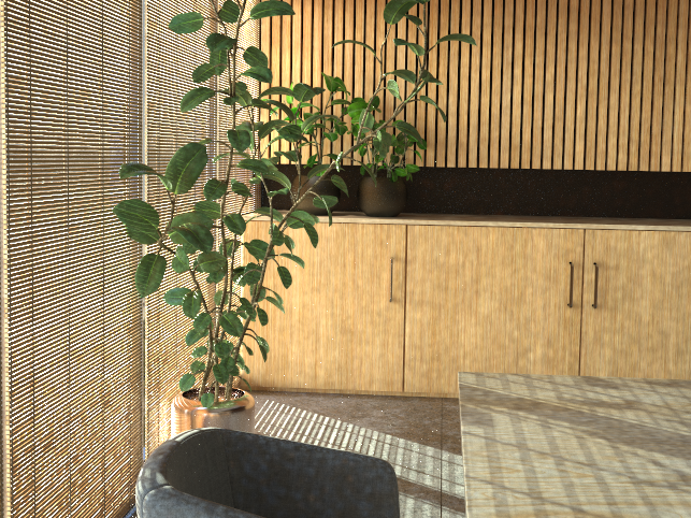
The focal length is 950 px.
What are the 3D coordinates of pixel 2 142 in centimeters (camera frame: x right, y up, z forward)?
(-112, 38, 313)

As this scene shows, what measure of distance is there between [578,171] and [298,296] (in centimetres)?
239

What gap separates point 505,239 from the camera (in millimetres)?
6635

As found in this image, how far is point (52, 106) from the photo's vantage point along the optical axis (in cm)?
348

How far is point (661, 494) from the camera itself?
2.24 m

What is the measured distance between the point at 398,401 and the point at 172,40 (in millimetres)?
3035

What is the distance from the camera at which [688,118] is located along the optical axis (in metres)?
7.00

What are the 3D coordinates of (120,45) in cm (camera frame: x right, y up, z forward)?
(-99, 94, 419)

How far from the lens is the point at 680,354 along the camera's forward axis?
6.59m

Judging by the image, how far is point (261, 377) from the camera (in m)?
6.92

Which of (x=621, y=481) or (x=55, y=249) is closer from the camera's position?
(x=621, y=481)

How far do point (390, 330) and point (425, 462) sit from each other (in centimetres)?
155

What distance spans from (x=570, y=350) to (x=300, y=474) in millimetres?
4256

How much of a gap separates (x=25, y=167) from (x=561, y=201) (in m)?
4.93

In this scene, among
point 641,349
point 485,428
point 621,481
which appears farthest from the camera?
point 641,349

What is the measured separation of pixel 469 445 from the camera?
2.61m

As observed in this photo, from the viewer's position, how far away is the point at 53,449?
3621 mm

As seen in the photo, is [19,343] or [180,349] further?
[180,349]

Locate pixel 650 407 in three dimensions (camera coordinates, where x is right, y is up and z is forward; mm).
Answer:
(973, -474, 3023)

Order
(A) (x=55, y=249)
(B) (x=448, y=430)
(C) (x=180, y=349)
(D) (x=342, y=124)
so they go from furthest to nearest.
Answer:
1. (D) (x=342, y=124)
2. (B) (x=448, y=430)
3. (C) (x=180, y=349)
4. (A) (x=55, y=249)

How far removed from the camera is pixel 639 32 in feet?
22.9

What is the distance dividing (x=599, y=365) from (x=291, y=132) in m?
2.91

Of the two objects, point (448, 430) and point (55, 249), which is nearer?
point (55, 249)
